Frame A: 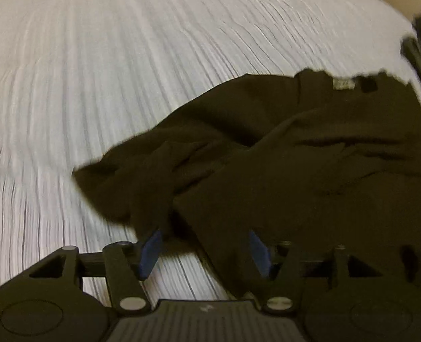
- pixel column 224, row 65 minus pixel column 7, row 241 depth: 13.8 cm
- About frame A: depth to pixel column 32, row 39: 32.4 cm
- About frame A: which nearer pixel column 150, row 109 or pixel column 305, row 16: Pixel column 150, row 109
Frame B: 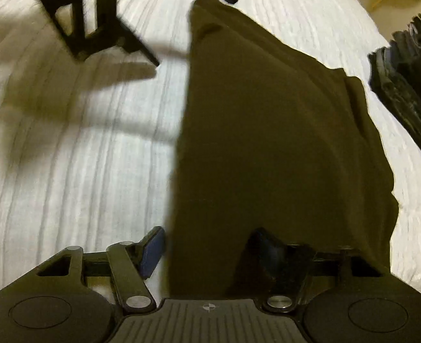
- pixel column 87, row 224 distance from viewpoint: 13.8 cm
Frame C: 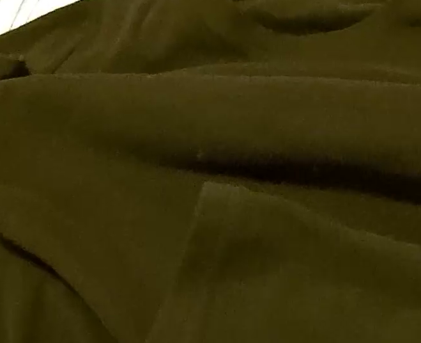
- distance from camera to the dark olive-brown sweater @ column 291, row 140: 18.6 cm
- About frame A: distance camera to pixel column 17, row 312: 4.7 cm
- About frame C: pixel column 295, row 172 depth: 18.4 cm
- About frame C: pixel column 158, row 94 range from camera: 19.9 cm
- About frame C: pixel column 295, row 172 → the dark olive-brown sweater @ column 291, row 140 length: 1.3 cm
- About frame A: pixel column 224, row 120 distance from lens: 26.3 cm
